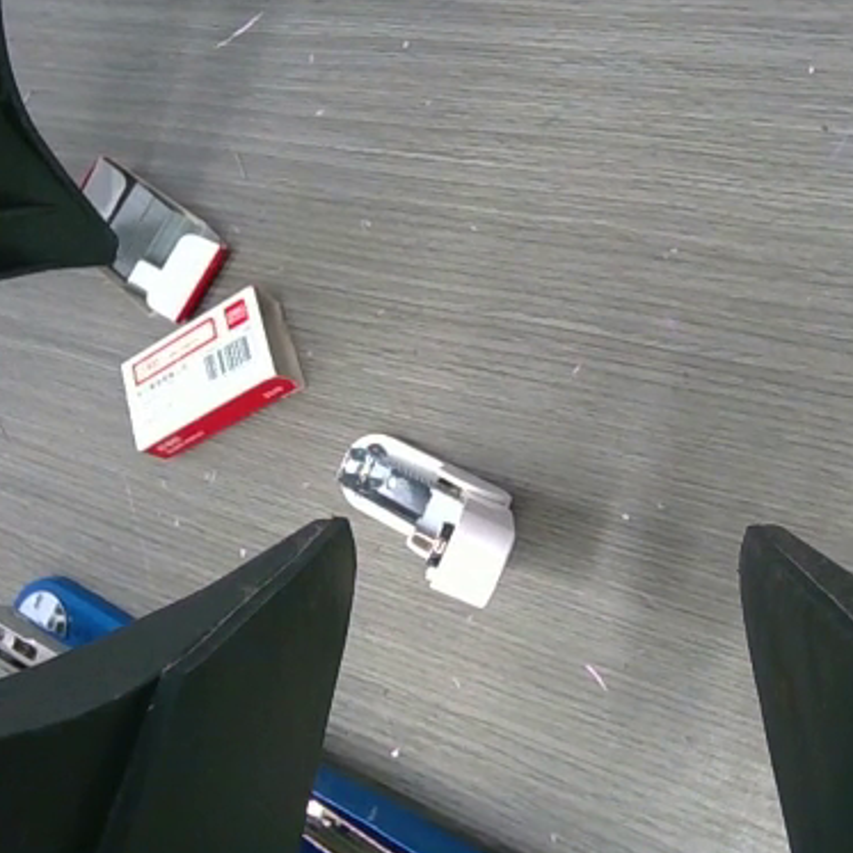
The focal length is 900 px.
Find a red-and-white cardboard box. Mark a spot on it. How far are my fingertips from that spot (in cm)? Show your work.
Where the fingertips would meet: pixel (543, 543), depth ~ 14.9 cm
Red-and-white cardboard box: pixel (220, 367), depth ~ 32.8 cm
Forward = object depth - fingertip depth = 32.8 - 14.9 = 17.9 cm
Right of the fingertips ~ -12.1 cm
Down from the fingertips ~ -4.3 cm
Straight-line distance = sqrt(forward**2 + right**2 + down**2) = sqrt(17.9**2 + (-12.1)**2 + (-4.3)**2) = 22.0 cm
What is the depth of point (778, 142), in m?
0.282
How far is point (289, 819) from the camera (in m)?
0.117
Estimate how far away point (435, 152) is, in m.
0.327
